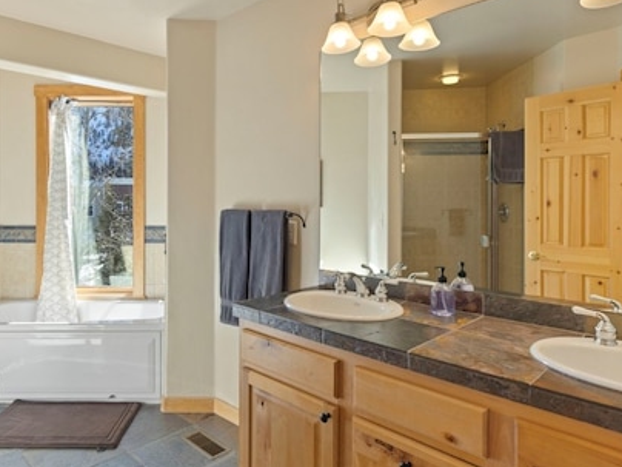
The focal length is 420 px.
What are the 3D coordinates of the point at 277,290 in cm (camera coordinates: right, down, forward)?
(-18, 29, 220)

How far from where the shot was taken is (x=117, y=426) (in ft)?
7.84

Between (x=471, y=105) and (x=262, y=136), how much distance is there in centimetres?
109

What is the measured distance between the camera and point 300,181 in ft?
7.22

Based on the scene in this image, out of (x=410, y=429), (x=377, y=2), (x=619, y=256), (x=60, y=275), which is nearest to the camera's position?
(x=410, y=429)

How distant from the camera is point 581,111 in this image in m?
1.46

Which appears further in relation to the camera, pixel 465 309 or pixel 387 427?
pixel 465 309

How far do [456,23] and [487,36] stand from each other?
13cm

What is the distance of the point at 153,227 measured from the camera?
139 inches

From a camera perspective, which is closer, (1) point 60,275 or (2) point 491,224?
(2) point 491,224

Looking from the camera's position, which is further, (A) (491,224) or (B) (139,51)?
(B) (139,51)

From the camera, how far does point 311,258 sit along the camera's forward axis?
2.20 meters

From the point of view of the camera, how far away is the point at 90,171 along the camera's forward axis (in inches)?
136

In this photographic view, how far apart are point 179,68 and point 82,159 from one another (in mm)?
1559

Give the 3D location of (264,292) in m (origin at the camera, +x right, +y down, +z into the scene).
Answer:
(-0.26, 0.31, 2.24)

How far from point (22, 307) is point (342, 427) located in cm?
315

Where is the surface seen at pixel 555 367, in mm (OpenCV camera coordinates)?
(570, 314, 1086)

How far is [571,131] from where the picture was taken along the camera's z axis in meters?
1.49

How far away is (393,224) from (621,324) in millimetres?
827

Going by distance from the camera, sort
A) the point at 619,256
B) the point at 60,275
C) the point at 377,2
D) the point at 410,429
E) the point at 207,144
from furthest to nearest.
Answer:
1. the point at 60,275
2. the point at 207,144
3. the point at 377,2
4. the point at 619,256
5. the point at 410,429

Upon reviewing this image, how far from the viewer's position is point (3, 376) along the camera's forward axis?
2576 mm

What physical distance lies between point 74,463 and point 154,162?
230cm

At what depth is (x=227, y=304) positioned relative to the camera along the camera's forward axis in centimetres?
239
